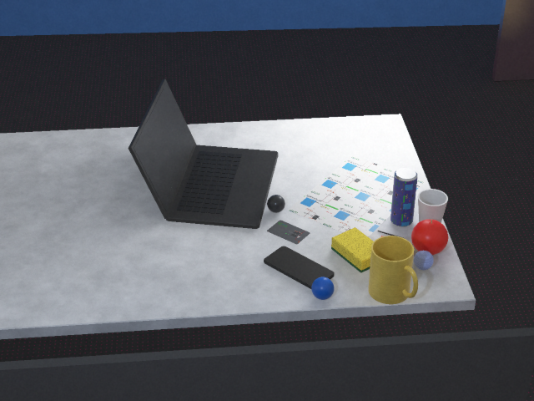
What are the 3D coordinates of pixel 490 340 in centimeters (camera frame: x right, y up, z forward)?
(38.7, -24.2, 169.2)

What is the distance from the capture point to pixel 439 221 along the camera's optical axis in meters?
2.227

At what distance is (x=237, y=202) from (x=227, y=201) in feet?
0.079

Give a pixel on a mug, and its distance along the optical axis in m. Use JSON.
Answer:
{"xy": [391, 274], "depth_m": 1.989}

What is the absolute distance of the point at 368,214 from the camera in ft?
7.539

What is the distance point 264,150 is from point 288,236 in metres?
0.356

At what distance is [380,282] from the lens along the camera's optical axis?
2.011m

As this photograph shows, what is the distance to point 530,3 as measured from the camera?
13.733ft

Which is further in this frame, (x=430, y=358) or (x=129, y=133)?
(x=129, y=133)

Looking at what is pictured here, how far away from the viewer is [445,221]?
3522 mm

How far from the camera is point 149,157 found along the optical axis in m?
2.250

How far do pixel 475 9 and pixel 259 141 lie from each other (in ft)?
8.608

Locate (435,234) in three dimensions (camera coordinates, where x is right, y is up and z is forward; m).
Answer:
(0.366, -0.074, 2.125)

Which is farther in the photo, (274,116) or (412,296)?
(274,116)

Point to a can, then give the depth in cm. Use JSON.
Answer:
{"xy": [404, 197], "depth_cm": 220.5}

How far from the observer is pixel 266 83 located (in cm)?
438.2

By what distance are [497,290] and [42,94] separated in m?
2.203

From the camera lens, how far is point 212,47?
15.380 feet
